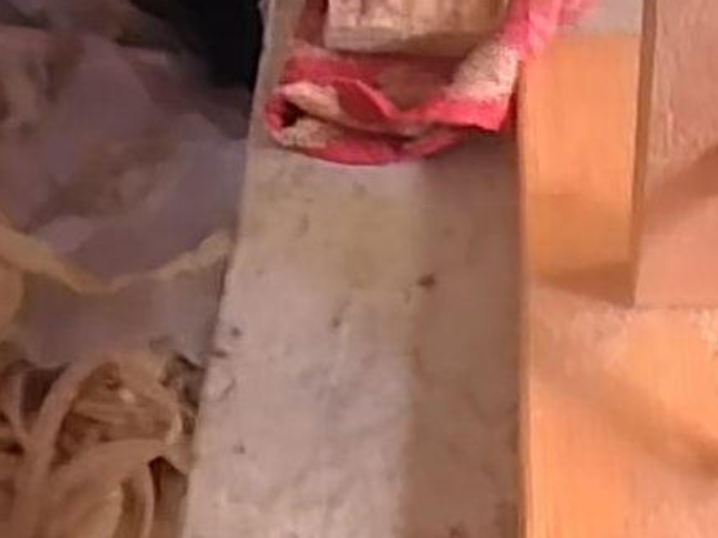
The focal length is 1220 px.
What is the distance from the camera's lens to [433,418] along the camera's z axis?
403 mm

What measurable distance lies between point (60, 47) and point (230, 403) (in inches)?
25.71

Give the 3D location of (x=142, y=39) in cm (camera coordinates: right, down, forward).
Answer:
(-20.2, -21.6, 116.2)

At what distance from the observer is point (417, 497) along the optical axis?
0.389 m

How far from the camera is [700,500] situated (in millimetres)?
348

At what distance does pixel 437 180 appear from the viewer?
457 mm

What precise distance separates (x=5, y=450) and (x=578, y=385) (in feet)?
1.750

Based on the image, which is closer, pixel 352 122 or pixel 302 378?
pixel 302 378

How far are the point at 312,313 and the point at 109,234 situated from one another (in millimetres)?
474

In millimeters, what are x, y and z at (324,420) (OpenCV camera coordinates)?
(-11, 49, 410)

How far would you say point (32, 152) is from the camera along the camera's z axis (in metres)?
0.970

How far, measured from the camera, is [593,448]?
0.360 meters

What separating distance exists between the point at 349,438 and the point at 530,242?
0.087m

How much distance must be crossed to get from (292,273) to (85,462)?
412 mm

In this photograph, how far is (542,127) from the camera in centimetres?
43.0

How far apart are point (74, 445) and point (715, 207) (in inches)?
22.23

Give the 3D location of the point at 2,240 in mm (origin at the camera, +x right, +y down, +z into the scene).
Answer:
(-232, -21, 839)

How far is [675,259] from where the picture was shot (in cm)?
35.7

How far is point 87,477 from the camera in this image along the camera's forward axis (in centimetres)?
80.1
